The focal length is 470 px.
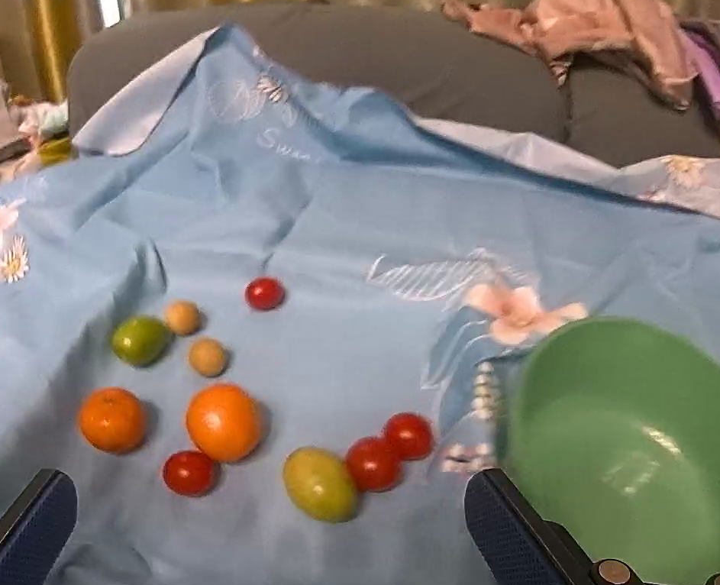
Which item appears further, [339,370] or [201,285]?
[201,285]

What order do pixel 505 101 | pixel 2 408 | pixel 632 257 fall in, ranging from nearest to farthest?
pixel 2 408
pixel 632 257
pixel 505 101

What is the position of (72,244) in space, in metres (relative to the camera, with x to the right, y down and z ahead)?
(-0.279, -0.054, 0.400)

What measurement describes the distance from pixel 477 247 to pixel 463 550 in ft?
1.018

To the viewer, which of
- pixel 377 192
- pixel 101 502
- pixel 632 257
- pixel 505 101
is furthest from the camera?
pixel 505 101

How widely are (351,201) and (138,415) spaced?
33.5cm

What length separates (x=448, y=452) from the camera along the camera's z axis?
10.13 inches

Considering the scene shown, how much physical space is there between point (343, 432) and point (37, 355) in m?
0.244

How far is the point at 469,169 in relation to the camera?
602 millimetres

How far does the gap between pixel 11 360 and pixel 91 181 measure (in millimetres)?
288

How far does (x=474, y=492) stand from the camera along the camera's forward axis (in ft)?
0.351

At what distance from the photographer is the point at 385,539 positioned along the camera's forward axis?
0.227 m

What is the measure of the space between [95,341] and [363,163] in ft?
1.371

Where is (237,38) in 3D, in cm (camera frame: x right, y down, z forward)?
(-14.9, -34.6, 55.3)

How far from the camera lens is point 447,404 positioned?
30.2cm

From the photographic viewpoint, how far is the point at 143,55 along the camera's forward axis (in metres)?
0.589

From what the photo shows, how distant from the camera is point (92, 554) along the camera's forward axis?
179mm

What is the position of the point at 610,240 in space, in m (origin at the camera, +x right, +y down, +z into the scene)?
(0.295, -0.065, 0.493)

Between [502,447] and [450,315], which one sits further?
[450,315]

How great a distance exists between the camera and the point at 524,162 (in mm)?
578

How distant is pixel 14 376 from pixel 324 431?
0.239m

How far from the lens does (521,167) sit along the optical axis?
58.5 cm

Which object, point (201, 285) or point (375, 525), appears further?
point (201, 285)
